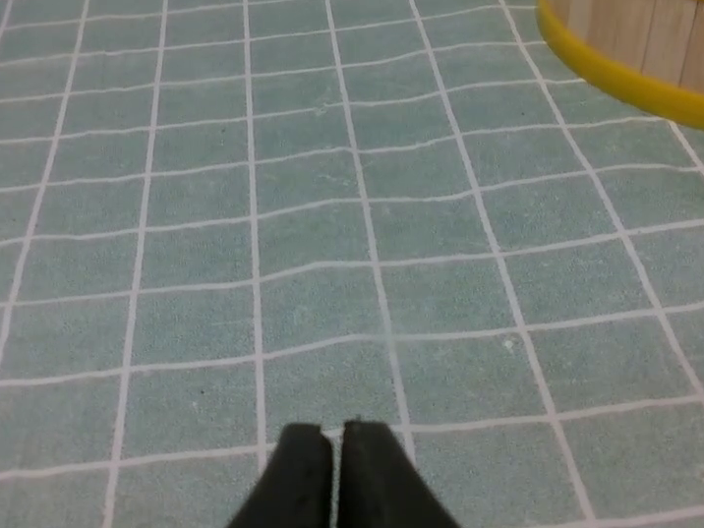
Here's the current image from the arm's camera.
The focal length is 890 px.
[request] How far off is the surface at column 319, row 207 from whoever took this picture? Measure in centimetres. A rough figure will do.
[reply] 37 centimetres
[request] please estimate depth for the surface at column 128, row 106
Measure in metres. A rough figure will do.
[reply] 0.44 metres
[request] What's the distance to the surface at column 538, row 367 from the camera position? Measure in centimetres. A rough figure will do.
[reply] 30 centimetres
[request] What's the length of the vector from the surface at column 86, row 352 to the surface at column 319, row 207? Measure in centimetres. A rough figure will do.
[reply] 11 centimetres
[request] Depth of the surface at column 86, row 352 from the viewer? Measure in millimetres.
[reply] 319 millimetres
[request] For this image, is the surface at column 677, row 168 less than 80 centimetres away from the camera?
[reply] yes
